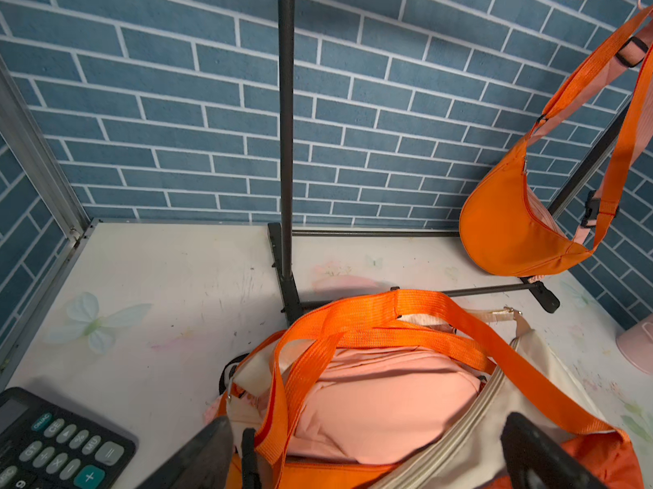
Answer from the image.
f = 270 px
- tool tip to the calculator seen at 49,444 along axis (centimetres): 11.1
- side shift to align with the calculator seen at 49,444 (centimetres): left by 33.1
